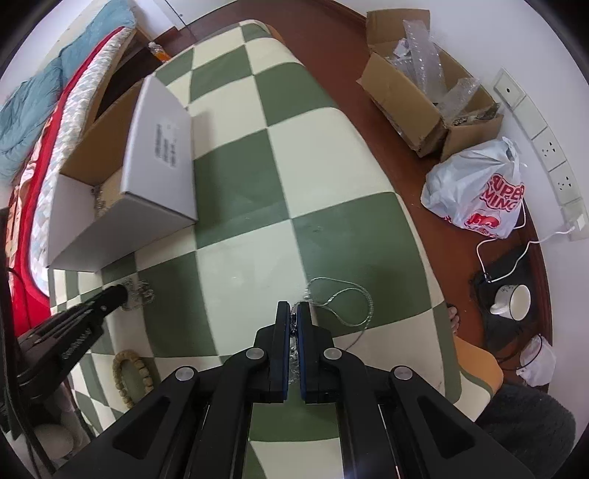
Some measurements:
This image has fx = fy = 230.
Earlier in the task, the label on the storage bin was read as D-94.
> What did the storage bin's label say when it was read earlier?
The storage bin's label was read as D-94.
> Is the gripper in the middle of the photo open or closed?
The gripper is closed, with its black fingers together.
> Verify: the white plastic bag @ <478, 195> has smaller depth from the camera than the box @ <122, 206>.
no
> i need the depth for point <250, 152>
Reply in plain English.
Depth: 16.1 cm.
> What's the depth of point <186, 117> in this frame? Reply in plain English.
Its depth is about 17.1 cm.
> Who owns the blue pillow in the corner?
I can't tell who owns it from a photo.
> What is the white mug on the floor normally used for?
Holding drinks
